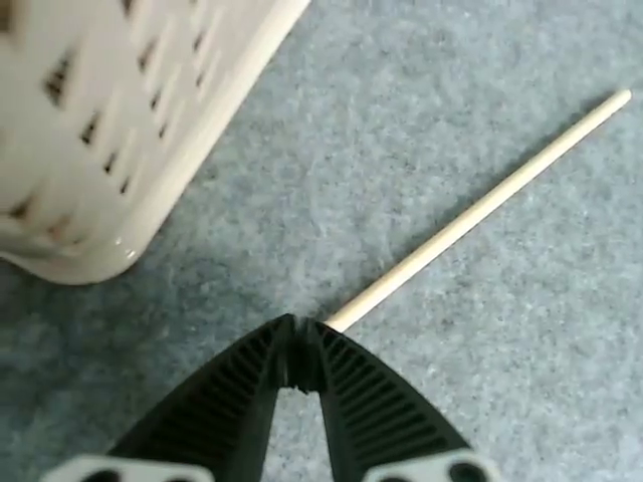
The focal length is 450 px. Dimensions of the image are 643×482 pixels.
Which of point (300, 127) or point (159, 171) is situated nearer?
point (159, 171)

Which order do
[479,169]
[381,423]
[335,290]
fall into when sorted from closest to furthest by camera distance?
[381,423] < [335,290] < [479,169]

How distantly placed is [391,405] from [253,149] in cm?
8.9

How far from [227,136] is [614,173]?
0.488 feet

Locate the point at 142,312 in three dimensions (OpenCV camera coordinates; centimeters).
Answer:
(-5.4, 2.0, 12.8)

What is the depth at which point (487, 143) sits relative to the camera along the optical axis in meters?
0.17

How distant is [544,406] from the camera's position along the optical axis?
15.5 centimetres

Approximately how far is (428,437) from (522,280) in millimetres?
95

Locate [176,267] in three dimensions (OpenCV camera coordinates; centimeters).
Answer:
(-4.6, 0.8, 13.2)

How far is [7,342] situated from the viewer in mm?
118

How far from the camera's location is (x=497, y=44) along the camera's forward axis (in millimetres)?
175

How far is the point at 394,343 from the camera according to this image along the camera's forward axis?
0.478 feet

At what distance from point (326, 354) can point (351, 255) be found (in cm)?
4.5

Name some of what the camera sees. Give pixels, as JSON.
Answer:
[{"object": "basket wall", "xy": [132, 121]}]

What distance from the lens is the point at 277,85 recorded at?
149mm

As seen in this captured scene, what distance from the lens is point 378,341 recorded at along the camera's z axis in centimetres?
14.5

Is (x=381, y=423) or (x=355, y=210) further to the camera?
(x=355, y=210)

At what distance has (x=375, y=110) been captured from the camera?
0.16 m
